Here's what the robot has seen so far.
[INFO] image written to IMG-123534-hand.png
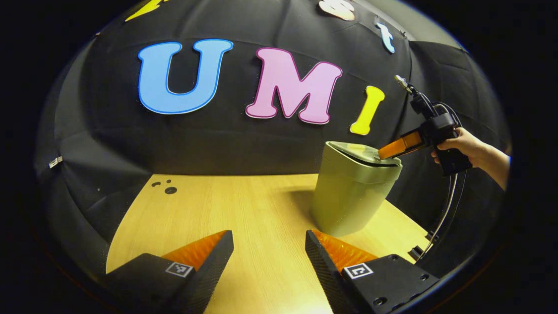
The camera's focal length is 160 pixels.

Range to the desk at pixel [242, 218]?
Depth: 48.0 centimetres.

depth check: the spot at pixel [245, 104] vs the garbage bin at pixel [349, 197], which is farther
The spot at pixel [245, 104] is further away.

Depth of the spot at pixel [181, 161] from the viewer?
That's 58.2 centimetres.

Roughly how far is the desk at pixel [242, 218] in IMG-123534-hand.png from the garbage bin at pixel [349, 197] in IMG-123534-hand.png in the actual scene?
About 34.0 centimetres apart.

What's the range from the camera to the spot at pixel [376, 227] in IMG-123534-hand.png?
The spot at pixel [376, 227] in IMG-123534-hand.png sits about 47.3 centimetres away.

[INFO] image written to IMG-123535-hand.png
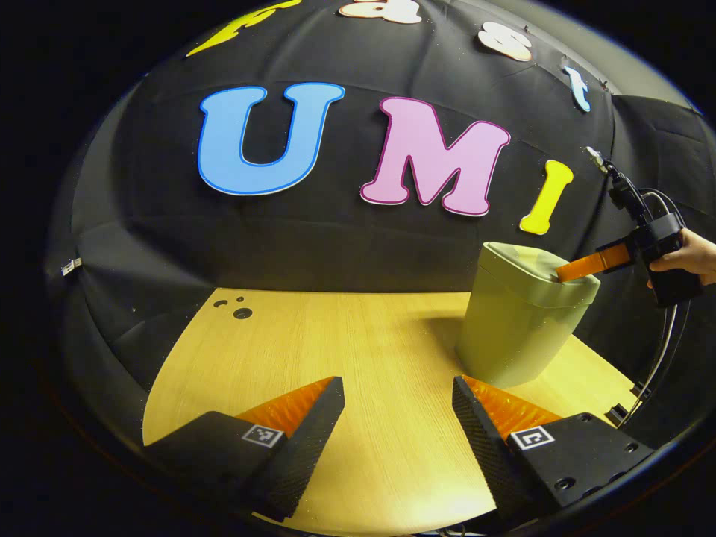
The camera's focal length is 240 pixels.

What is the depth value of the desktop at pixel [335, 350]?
It's roughly 50.2 centimetres from the lens.

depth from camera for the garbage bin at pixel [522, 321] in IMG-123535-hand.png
It's roughly 30.9 centimetres from the lens.

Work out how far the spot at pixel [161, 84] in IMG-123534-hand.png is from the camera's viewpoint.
About 35.2 centimetres from the camera.

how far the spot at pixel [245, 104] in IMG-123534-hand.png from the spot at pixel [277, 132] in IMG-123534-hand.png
I'd say 18.5 centimetres.

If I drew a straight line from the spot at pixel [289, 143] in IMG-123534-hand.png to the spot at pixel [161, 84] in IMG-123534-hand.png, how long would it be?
Straight line: 56.9 centimetres.

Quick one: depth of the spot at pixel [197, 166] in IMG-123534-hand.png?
Approximately 61.9 centimetres.

